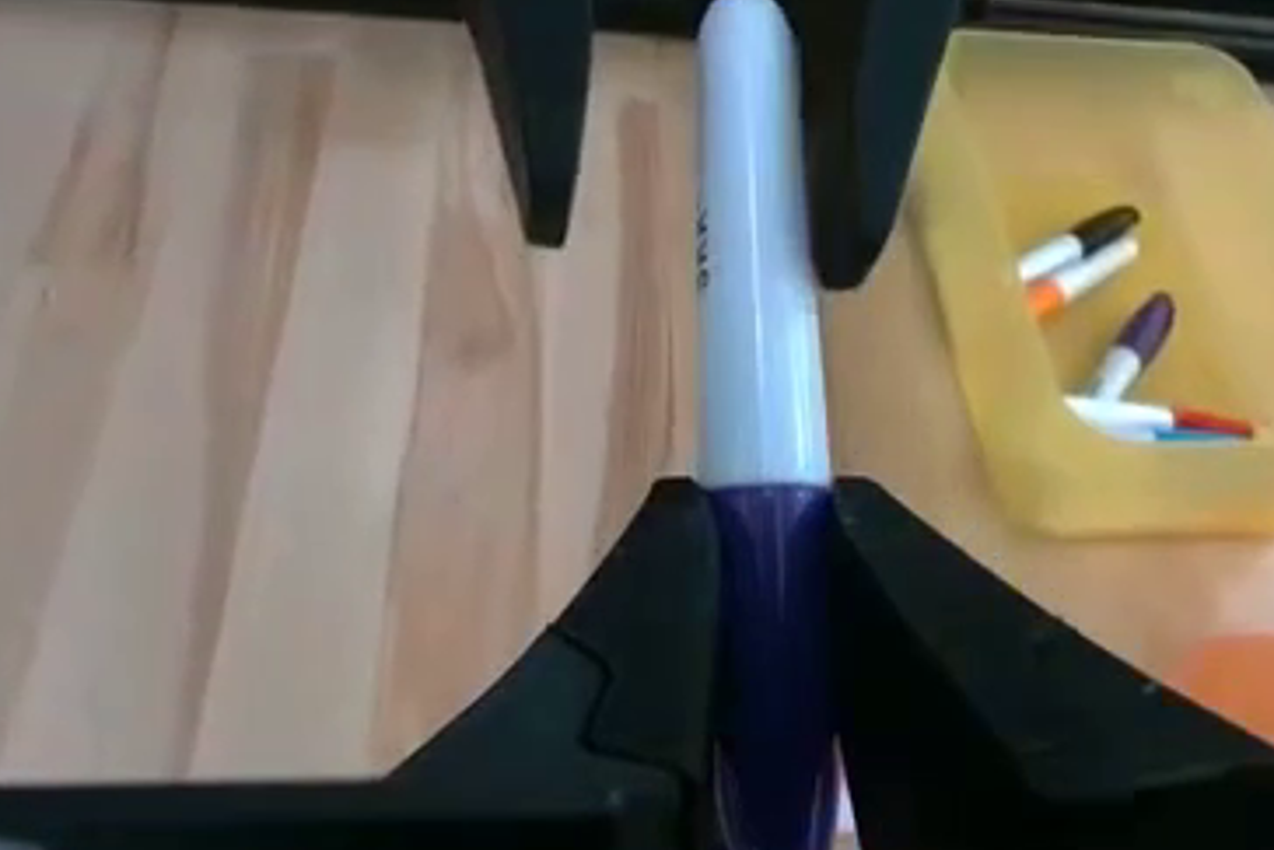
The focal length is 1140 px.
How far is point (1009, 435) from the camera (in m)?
0.357
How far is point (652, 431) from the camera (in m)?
0.373
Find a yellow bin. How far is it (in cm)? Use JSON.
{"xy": [1079, 127], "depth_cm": 46.4}
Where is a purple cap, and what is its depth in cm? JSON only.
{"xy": [1149, 323], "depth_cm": 41.7}
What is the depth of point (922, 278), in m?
0.433
